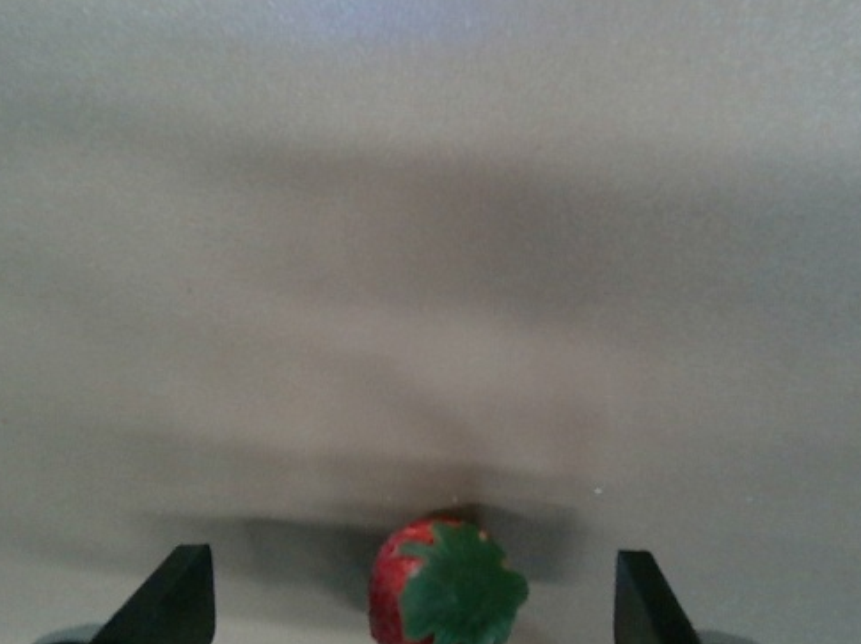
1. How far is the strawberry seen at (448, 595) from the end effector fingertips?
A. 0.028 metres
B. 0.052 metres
A
